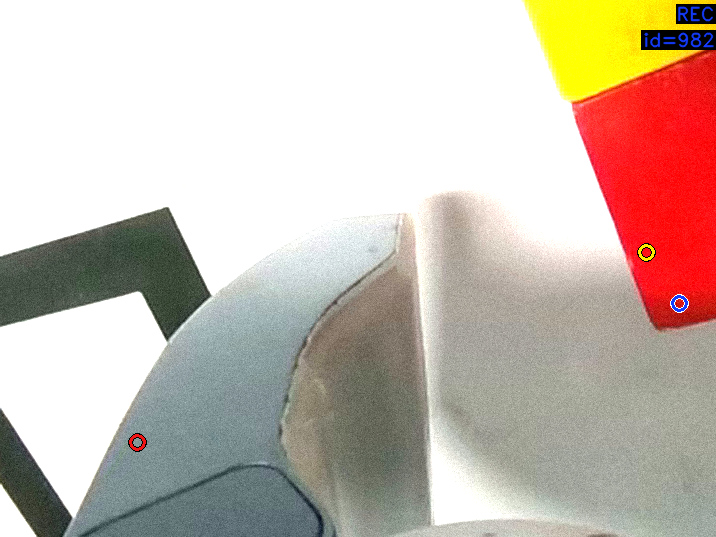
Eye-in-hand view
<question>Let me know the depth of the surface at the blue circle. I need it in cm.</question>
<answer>11.7 cm.</answer>
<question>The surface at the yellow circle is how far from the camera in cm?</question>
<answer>11.5 cm.</answer>
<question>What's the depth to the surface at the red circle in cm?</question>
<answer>8.1 cm.</answer>
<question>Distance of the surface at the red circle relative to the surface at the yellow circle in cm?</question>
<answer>7.9 cm.</answer>
